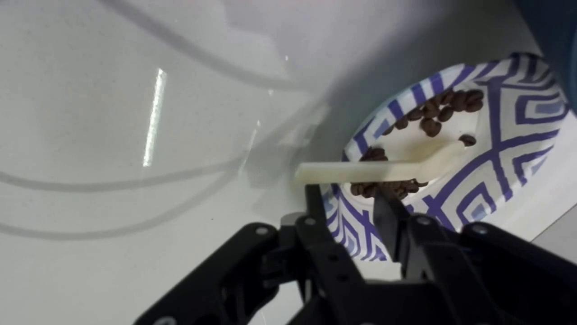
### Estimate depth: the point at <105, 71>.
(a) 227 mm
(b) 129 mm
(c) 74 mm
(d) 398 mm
(b) 129 mm

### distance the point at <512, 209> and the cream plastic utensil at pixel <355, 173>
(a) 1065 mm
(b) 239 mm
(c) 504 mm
(b) 239 mm

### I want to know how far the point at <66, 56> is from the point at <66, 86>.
12 mm.

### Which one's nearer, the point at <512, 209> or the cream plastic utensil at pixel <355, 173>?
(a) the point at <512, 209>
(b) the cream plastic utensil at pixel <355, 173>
(b) the cream plastic utensil at pixel <355, 173>

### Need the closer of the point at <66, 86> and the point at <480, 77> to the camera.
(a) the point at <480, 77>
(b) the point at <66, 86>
(b) the point at <66, 86>

